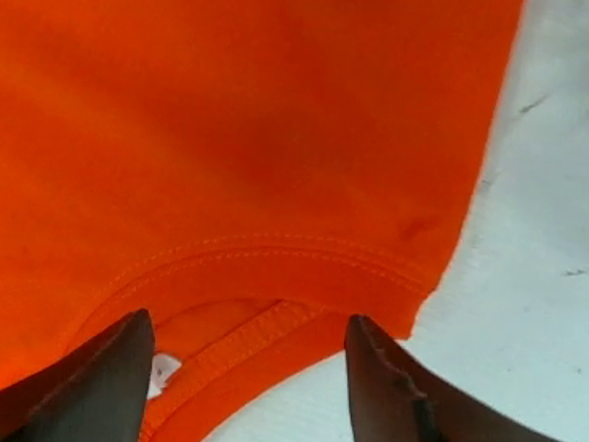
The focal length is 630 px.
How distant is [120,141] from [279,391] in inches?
4.41

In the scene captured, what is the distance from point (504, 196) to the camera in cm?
20.6

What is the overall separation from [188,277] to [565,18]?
5.64 inches

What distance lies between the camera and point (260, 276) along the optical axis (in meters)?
0.216

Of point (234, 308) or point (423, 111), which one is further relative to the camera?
point (234, 308)

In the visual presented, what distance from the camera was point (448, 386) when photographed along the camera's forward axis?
100 mm

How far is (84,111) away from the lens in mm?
199

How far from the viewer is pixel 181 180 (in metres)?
0.206

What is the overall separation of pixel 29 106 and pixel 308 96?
89 mm

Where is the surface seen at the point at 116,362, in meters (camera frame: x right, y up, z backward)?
(-0.033, -0.026, -0.112)

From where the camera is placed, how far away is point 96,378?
0.327ft

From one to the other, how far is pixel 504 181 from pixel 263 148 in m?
0.078

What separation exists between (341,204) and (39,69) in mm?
104

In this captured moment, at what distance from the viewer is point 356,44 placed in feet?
0.615

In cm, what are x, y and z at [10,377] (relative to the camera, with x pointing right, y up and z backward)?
(-11.1, -6.1, -23.7)

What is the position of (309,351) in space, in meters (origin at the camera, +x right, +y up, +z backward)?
(0.005, -0.048, -0.226)

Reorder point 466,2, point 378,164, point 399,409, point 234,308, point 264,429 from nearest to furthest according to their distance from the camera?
point 399,409 < point 466,2 < point 378,164 < point 234,308 < point 264,429

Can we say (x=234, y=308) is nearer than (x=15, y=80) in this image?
No

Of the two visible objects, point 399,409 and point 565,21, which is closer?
point 399,409

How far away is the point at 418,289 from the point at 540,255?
0.042m

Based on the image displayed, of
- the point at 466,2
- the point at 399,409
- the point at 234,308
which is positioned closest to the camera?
the point at 399,409

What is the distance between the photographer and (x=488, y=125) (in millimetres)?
195

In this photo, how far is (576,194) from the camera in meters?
0.205
